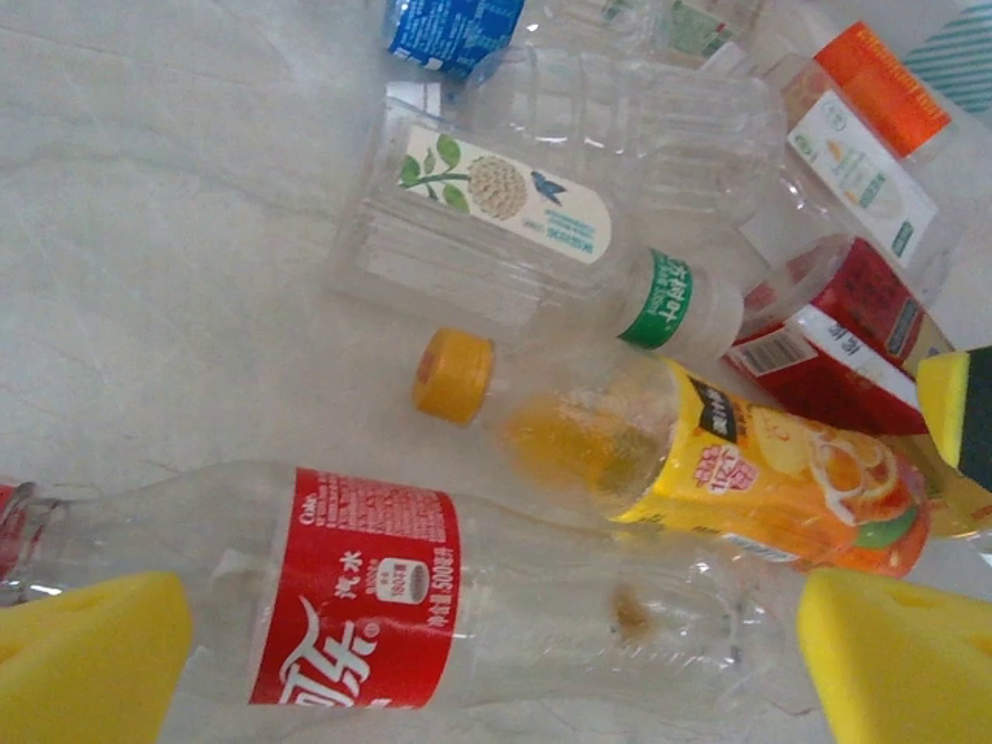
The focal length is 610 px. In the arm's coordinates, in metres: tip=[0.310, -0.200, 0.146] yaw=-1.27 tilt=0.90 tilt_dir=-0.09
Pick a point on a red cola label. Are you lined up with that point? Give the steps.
Red cola label: pixel (365, 589)
Where the gripper would land if it went straight down: (379, 603)
Error right in the picture: about -0.003 m
Error up in the picture: about 0.003 m
Picture right, in the arm's axes = (cos(yaw), sin(yaw)) = (cos(-1.27), sin(-1.27)) = (0.296, -0.955)
Picture up, in the arm's axes = (-sin(yaw), cos(yaw)) = (0.955, 0.296)
Move = error right * picture right + error up * picture up = -0.003 * (0.296, -0.955) + 0.003 * (0.955, 0.296) = (0.002, 0.004) m
Goal = tip + move = (0.310, -0.200) + (0.002, 0.004) = (0.312, -0.196) m
Length of the move = sqrt(0.002^2 + 0.004^2) = 0.004 m
Lined up (within 0.02 m)? 0.004 < 0.02, so yes
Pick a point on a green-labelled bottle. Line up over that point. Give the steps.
Green-labelled bottle: pixel (512, 202)
Where the gripper would land if it went straight down: (379, 603)
Error right in the picture: about 0.038 m
Error up in the picture: about 0.125 m
Picture right, in the arm's axes = (cos(yaw), sin(yaw)) = (cos(-1.27), sin(-1.27)) = (0.296, -0.955)
Picture up, in the arm's axes = (-sin(yaw), cos(yaw)) = (0.955, 0.296)
Move = error right * picture right + error up * picture up = 0.038 * (0.296, -0.955) + 0.125 * (0.955, 0.296) = (0.131, 0.001) m
Goal = tip + move = (0.310, -0.200) + (0.131, 0.001) = (0.441, -0.199) m
Length of the move = sqrt(0.131^2 + 0.001^2) = 0.131 m
Lined up to begin with (within 0.02 m)? 0.131 >= 0.02, so no
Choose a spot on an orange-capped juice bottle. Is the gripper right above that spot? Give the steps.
Orange-capped juice bottle: pixel (698, 458)
Where the gripper would land if it went straight down: (379, 603)
Error right in the picture: about 0.103 m
Error up in the picture: about 0.043 m
Picture right, in the arm's axes = (cos(yaw), sin(yaw)) = (cos(-1.27), sin(-1.27)) = (0.296, -0.955)
Picture up, in the arm's axes = (-sin(yaw), cos(yaw)) = (0.955, 0.296)
Move = error right * picture right + error up * picture up = 0.103 * (0.296, -0.955) + 0.043 * (0.955, 0.296) = (0.072, -0.086) m
Goal = tip + move = (0.310, -0.200) + (0.072, -0.086) = (0.382, -0.286) m
Length of the move = sqrt(0.072^2 + (-0.086)^2) = 0.112 m
Lined up (within 0.02 m)? 0.112 >= 0.02, so no
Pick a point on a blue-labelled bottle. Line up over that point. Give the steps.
Blue-labelled bottle: pixel (450, 28)
Where the gripper would land if it went straight down: (379, 603)
Error right in the picture: about 0.021 m
Error up in the picture: about 0.214 m
Picture right, in the arm's axes = (cos(yaw), sin(yaw)) = (cos(-1.27), sin(-1.27)) = (0.296, -0.955)
Picture up, in the arm's axes = (-sin(yaw), cos(yaw)) = (0.955, 0.296)
Move = error right * picture right + error up * picture up = 0.021 * (0.296, -0.955) + 0.214 * (0.955, 0.296) = (0.211, 0.043) m
Goal = tip + move = (0.310, -0.200) + (0.211, 0.043) = (0.521, -0.157) m
Length of the move = sqrt(0.211^2 + 0.043^2) = 0.215 m
Lined up to begin with (within 0.02 m)? 0.215 >= 0.02, so no
